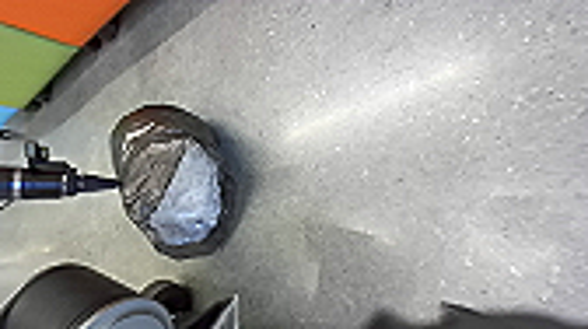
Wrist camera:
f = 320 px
How wide must the gripper open to fit around the bag? Reply in plain English.
20.4cm or so.
How long is the bag from one end to the other? Reply in plain English.
I'd guess 33.9cm.
Can you tell how far the bag is from the camera? Reply in plain English.
Estimated at 61.2cm.
